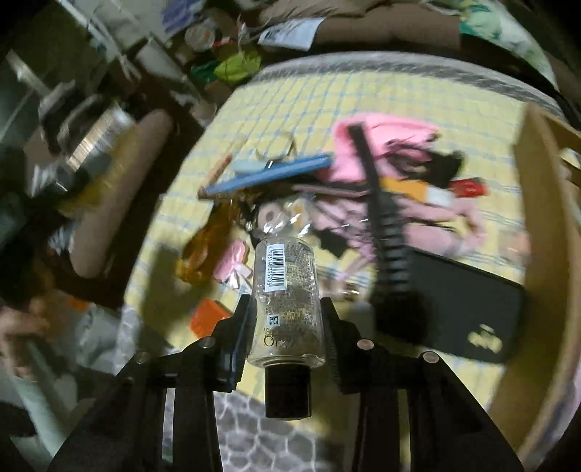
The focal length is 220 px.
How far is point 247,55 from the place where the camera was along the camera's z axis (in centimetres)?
89.0

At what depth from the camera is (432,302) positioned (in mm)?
155

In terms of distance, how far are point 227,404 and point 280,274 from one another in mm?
186

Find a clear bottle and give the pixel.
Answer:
(287, 301)

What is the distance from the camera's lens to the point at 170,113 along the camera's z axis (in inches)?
28.01

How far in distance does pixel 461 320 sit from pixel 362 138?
0.194 m

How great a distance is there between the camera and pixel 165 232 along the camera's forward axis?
1.097ft

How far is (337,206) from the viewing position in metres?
0.204

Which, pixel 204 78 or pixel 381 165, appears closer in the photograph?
pixel 381 165

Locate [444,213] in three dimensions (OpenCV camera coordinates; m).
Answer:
(0.151, -0.027, 0.173)

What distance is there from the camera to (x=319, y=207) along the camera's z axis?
0.217 m

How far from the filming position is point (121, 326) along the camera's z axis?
0.999 feet

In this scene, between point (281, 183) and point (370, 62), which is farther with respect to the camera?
point (370, 62)

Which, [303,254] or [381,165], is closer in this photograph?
[303,254]

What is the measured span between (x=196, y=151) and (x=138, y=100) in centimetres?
63.5

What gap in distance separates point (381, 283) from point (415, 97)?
29.9 cm

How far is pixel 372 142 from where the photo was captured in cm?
22.5

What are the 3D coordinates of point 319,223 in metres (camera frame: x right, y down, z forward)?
(0.033, -0.018, 0.217)
